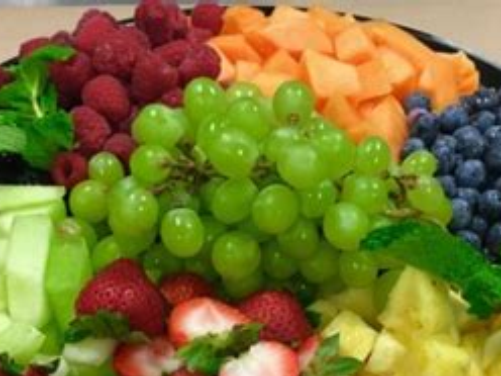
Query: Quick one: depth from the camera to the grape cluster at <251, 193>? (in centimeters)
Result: about 64.4 cm
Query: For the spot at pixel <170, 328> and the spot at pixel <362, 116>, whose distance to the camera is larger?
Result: the spot at pixel <362, 116>
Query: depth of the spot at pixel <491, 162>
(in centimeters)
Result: about 71.1 cm
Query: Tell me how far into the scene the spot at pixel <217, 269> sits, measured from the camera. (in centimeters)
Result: about 66.3 cm
